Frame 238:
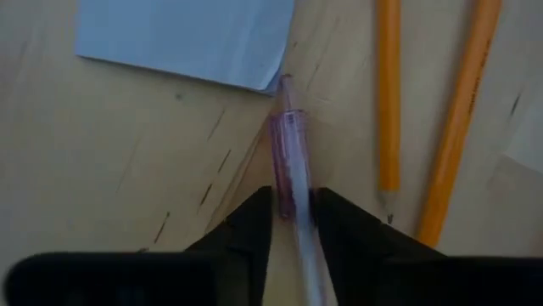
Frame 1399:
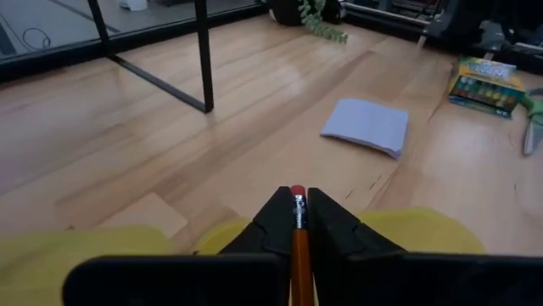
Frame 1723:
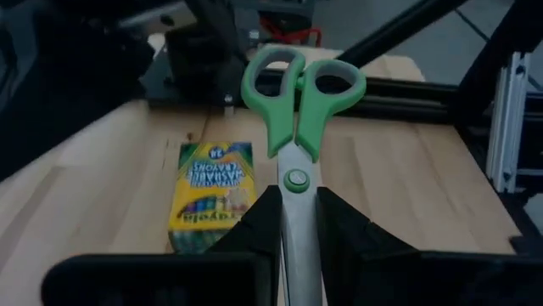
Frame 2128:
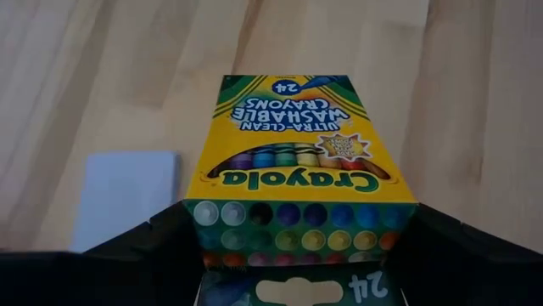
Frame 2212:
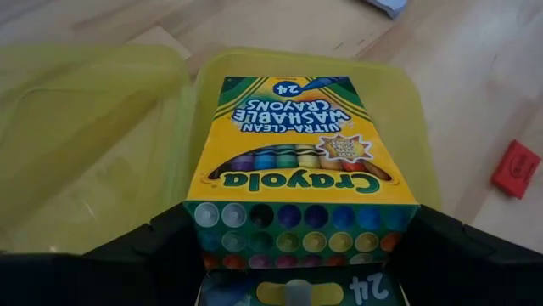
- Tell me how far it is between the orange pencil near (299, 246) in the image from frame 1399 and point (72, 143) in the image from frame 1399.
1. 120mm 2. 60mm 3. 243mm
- 3
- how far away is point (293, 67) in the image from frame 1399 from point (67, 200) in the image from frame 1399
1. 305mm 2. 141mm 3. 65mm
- 1
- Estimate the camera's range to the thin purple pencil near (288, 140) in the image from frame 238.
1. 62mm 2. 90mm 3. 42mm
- 2
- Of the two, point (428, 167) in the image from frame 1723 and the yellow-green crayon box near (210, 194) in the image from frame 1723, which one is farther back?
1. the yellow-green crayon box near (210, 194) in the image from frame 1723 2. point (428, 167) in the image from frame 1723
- 2
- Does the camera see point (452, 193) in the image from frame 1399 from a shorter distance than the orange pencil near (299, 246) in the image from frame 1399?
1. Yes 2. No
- 2
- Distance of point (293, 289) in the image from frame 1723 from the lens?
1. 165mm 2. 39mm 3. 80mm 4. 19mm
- 3
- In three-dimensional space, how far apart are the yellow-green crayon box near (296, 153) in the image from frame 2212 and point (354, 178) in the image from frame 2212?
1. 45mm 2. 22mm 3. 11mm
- 2
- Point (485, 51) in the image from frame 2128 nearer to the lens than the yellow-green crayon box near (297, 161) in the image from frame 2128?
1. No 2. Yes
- 1
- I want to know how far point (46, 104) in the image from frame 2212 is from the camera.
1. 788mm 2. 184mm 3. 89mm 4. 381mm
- 2
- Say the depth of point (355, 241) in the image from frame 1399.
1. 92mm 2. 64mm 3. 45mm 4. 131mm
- 2
